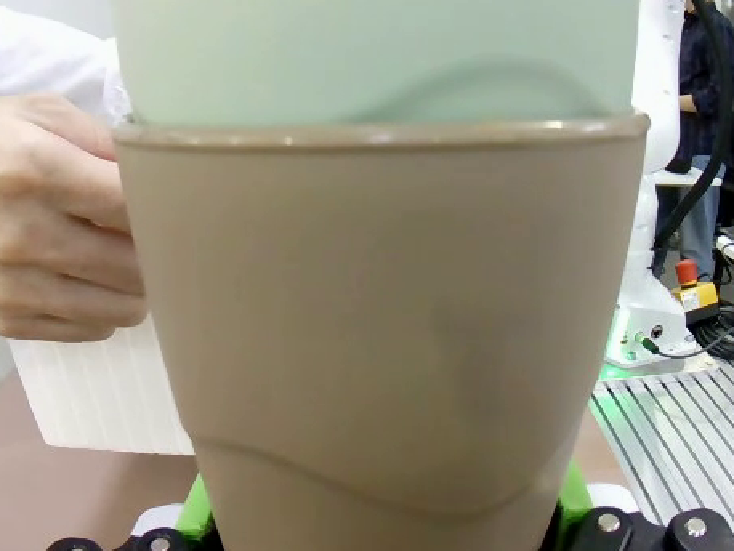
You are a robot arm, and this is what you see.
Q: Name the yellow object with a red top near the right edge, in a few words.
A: An emergency stop button
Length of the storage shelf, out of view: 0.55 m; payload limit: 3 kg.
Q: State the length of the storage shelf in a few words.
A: 0.55 m
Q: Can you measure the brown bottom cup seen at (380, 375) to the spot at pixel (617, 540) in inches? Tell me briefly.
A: Close to 2.4 inches.
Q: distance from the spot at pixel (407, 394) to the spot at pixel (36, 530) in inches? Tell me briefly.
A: Approximately 16.3 inches.
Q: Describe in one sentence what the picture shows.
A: A pale green cup is nested in a tan cup in front of the gripper, with a person's hand holding a white ribbed object on the left and a white robot arm in the background on the right.
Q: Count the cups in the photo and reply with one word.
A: Two
